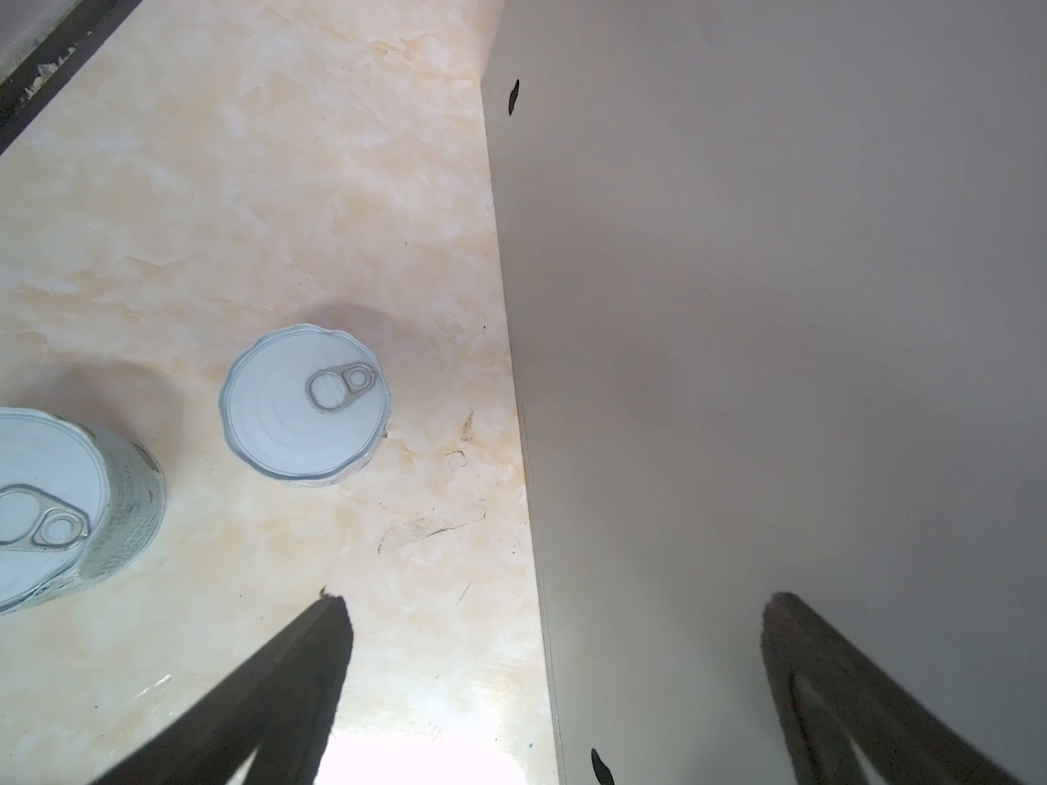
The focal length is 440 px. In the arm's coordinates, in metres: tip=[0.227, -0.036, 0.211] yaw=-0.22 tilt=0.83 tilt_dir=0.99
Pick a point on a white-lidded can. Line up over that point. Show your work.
White-lidded can: pixel (41, 497)
Going straight down, the gripper lands at: (428, 556)
Error right in the image ≈ -0.157 m
Error up in the image ≈ 0.028 m
Image right, in the arm's axes = (cos(yaw), sin(yaw)) = (cos(-0.22), sin(-0.22)) = (0.976, -0.218)
Image up, in the arm's axes = (-sin(yaw), cos(yaw)) = (0.218, 0.976)
Move = error right × image right + error up × image up = -0.157 × (0.976, -0.218) + 0.028 × (0.218, 0.976) = (-0.147, 0.062) m
Target = tip + move = (0.227, -0.036) + (-0.147, 0.062) = (0.080, 0.026) m
Length of the move = √((-0.147)² + 0.062²) = 0.160 m
Already lined up (within 0.02 m)? 0.160 ≥ 0.02, so no
